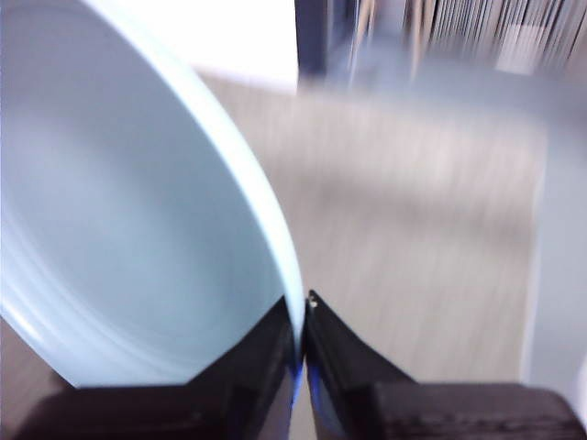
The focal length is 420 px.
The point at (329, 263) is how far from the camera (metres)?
0.536 metres
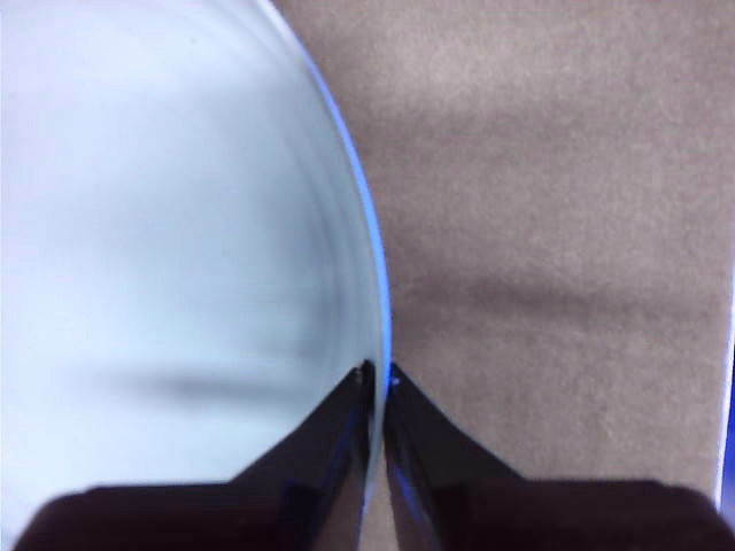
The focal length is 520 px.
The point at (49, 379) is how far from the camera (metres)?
0.181 metres
